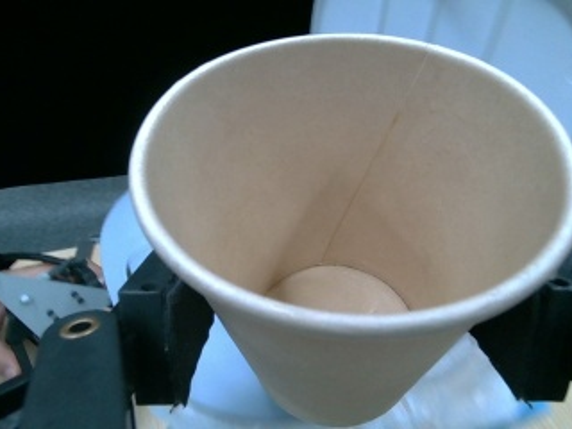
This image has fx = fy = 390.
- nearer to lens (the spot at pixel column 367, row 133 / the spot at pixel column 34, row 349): the spot at pixel column 367, row 133
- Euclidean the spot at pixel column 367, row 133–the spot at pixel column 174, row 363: 2.9 inches
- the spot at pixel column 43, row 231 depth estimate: 53.6 inches
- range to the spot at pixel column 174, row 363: 2.8 inches
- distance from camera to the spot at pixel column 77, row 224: 54.6 inches
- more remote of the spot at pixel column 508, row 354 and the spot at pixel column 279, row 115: the spot at pixel column 279, row 115
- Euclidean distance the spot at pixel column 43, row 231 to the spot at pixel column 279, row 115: 59.7 inches
